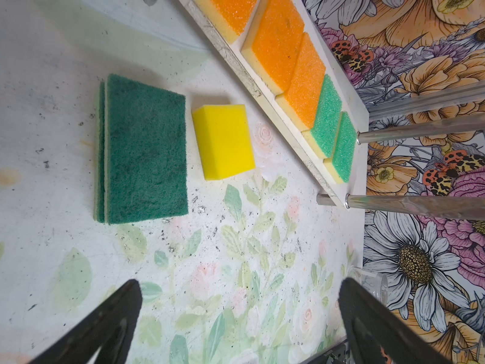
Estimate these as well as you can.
Query: In the camera image, is it false that the dark green sponges isn't on the loose yellow sponge's left?
Result: yes
Query: To crop the dark green sponges out of this picture while leaving the loose yellow sponge in, which edge, left or right, should the crop come from?
Result: left
